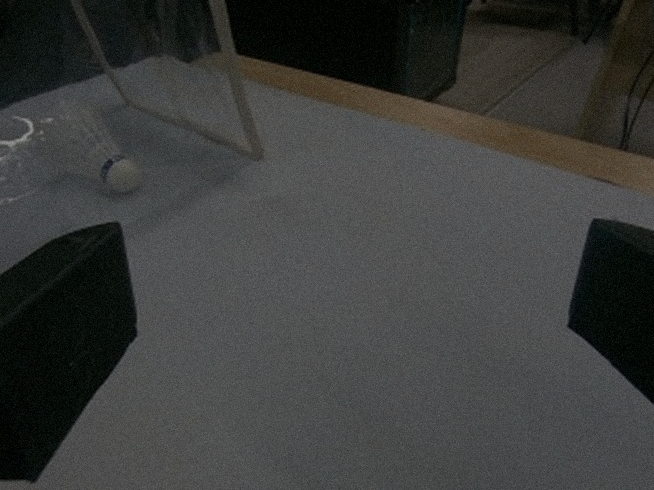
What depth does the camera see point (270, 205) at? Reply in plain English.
It's 32.9 cm away.
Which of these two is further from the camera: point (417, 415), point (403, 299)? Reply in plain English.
I'd go with point (403, 299).
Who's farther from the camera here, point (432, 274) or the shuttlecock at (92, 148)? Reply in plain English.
It's the shuttlecock at (92, 148).
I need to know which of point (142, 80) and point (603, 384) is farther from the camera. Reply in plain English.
Point (142, 80) is further away.
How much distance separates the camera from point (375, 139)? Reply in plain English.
I'd estimate 39.6 cm.
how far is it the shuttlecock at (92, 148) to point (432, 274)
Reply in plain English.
About 28.0 cm apart.
